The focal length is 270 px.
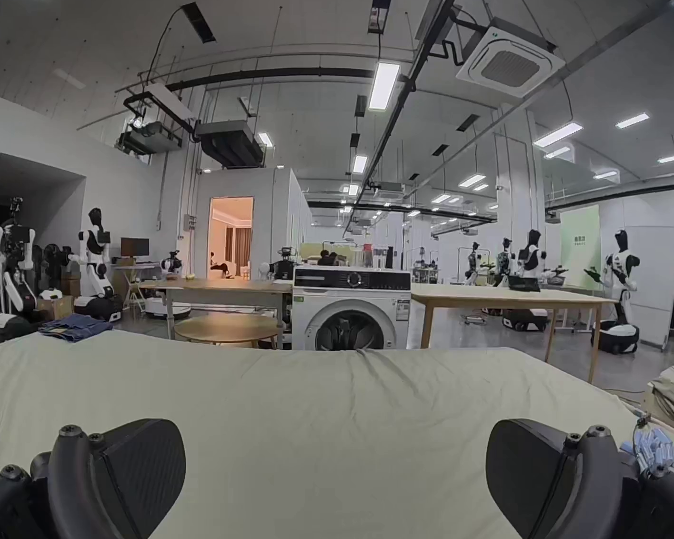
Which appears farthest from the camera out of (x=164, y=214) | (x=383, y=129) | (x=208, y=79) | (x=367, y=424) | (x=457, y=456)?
(x=383, y=129)

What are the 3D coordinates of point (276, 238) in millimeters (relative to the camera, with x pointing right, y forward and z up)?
(-1391, 6181, 724)

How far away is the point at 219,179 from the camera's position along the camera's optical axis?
19.927ft

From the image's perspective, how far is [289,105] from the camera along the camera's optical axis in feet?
21.730

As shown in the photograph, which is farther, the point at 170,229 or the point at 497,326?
the point at 170,229

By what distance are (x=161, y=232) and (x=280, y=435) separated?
629.2cm

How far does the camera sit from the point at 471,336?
3248mm

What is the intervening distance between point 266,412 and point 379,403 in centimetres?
23.7

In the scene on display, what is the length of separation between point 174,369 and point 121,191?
5606 mm

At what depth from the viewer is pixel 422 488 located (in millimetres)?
274

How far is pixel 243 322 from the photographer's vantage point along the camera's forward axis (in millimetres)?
1822

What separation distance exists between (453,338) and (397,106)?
150.91 inches

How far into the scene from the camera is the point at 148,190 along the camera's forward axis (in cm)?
504.9

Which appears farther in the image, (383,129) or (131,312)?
(383,129)

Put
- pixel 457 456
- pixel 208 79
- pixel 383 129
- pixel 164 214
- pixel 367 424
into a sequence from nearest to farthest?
pixel 457 456 < pixel 367 424 < pixel 208 79 < pixel 164 214 < pixel 383 129

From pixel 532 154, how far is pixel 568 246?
10.272 feet

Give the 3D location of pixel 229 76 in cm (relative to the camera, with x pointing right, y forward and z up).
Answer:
(-158.1, 321.9, 293.3)

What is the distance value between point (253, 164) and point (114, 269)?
384.7 centimetres

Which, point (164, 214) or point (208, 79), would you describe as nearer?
point (208, 79)

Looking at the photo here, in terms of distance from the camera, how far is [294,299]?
1.279 m

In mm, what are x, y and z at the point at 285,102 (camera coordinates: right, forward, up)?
(-1375, 6450, 4570)

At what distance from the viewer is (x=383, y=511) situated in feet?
0.785

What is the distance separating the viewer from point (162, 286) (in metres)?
1.297
